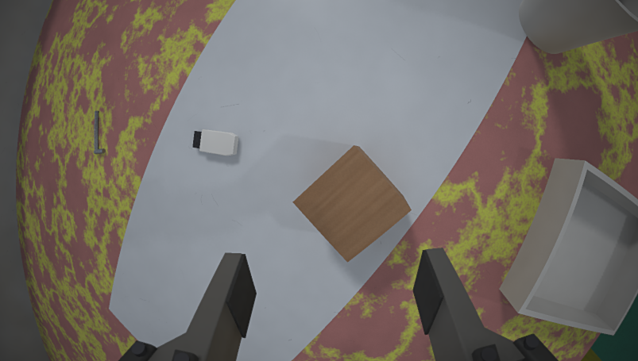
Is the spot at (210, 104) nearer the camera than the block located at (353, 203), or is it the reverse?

the block located at (353, 203)

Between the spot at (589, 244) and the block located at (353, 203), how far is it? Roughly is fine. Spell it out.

twenty-two centimetres

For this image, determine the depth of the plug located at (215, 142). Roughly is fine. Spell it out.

twenty-one centimetres

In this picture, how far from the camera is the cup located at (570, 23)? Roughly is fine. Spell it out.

ten centimetres

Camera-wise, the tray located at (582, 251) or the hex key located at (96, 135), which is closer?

the tray

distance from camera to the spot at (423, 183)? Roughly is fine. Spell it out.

nineteen centimetres

